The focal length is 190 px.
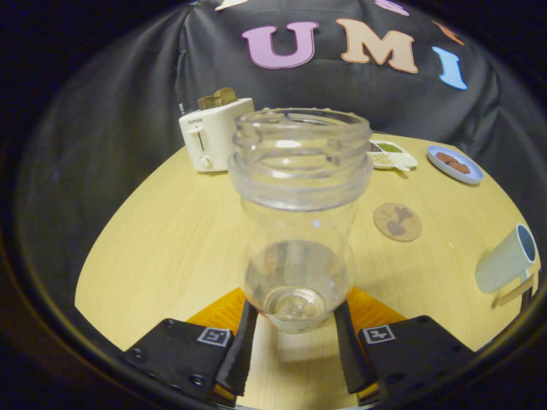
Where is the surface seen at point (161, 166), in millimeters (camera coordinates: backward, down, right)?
(-495, -137, -351)

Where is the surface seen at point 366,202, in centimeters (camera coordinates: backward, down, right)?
(-28.7, -0.6, 15.6)

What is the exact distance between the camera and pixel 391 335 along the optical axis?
0.05m

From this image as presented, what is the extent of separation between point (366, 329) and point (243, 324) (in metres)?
0.07

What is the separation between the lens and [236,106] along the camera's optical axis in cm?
34.4

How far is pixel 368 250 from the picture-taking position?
21.9 cm

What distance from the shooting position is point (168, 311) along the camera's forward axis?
0.581 ft

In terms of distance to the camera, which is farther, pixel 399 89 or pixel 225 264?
pixel 399 89

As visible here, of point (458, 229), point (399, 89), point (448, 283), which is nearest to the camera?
point (448, 283)

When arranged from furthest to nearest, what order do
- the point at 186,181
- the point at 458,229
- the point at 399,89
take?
the point at 399,89 → the point at 186,181 → the point at 458,229

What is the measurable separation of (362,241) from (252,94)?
71.9 centimetres

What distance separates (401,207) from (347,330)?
0.28m

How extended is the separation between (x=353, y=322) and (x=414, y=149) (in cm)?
59.8

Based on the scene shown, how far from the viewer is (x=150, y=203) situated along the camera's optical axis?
35.1 centimetres

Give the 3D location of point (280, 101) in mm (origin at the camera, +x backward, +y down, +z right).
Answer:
(-631, -466, 10)

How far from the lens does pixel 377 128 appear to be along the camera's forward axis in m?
0.62

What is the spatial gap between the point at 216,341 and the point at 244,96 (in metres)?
0.81

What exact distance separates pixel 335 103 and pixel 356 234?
0.62 m

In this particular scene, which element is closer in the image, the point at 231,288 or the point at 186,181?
the point at 231,288

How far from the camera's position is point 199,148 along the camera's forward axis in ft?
1.20

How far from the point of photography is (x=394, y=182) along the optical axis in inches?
12.61

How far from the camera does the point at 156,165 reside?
27.52 inches

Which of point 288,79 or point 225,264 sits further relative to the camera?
point 288,79
